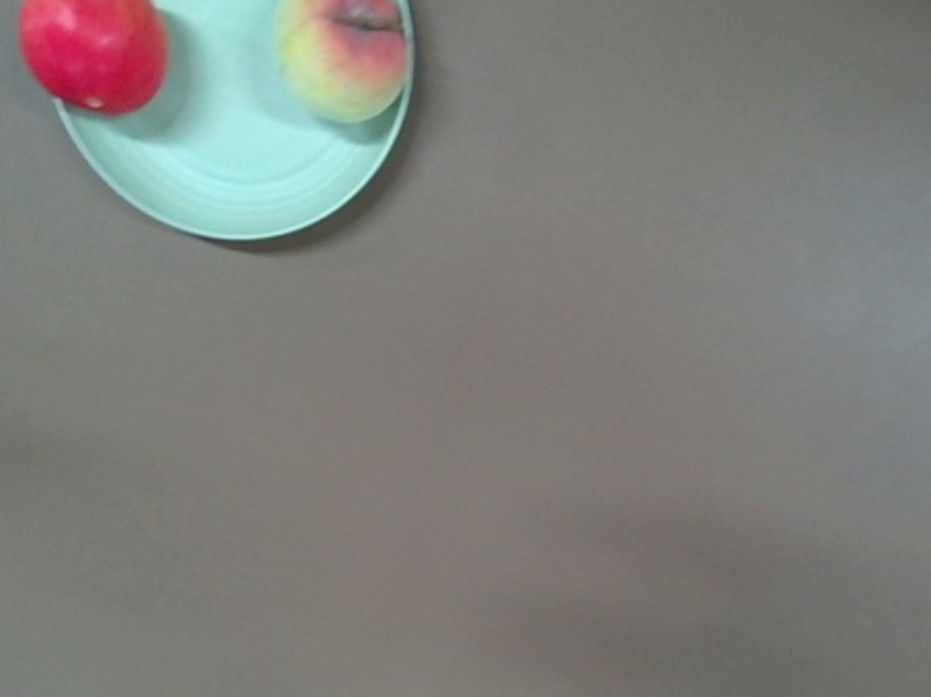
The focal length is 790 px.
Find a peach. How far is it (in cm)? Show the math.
Location: (344, 45)
Endpoints: (278, 49), (405, 41)
Size in the image = √((405 - 278)² + (49 - 41)²) = 127 px
Real size ≈ 7.5 cm
Depth = focal length · real size / size in the image = 790 · 7.5 / 127 = 46.7 cm
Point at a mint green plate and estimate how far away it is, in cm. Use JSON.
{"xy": [244, 170], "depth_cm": 51.9}
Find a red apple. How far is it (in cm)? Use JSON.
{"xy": [89, 35], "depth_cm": 43.3}
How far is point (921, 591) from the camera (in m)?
0.61
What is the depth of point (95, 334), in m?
0.55
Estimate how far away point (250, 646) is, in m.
0.61
